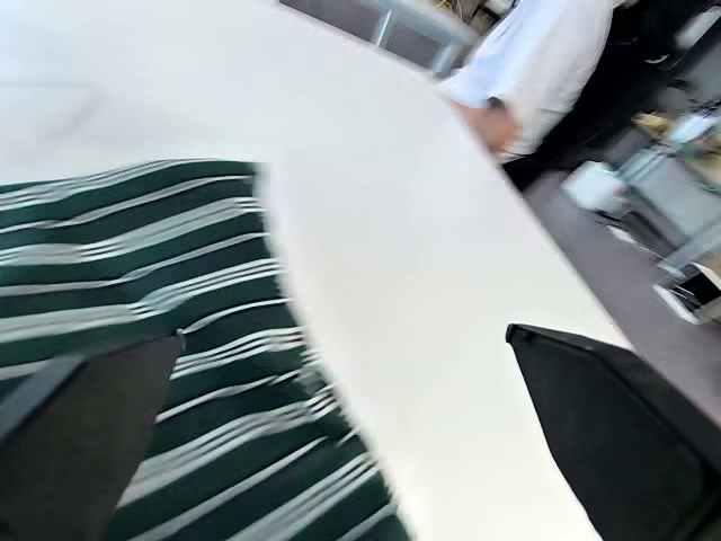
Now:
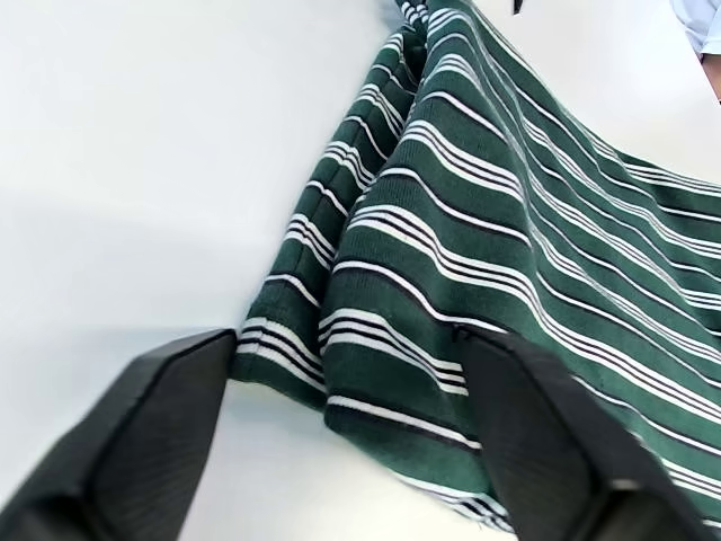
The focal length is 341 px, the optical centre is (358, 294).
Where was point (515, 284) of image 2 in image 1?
out of view
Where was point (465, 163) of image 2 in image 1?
out of view
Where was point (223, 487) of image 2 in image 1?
out of view
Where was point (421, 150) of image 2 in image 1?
out of view
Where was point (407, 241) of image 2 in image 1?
out of view
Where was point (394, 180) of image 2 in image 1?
out of view
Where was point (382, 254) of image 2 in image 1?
out of view
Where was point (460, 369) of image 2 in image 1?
out of view
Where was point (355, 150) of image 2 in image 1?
out of view
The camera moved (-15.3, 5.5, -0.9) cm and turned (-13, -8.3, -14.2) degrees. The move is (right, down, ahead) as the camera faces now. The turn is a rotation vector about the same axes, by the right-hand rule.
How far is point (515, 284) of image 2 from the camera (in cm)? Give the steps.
Match in image 1: out of view, so can't triangulate
Depth by eye: about 11.6 cm
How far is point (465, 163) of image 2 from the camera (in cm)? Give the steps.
Match in image 1: out of view, so can't triangulate
Depth by eye: about 11.9 cm
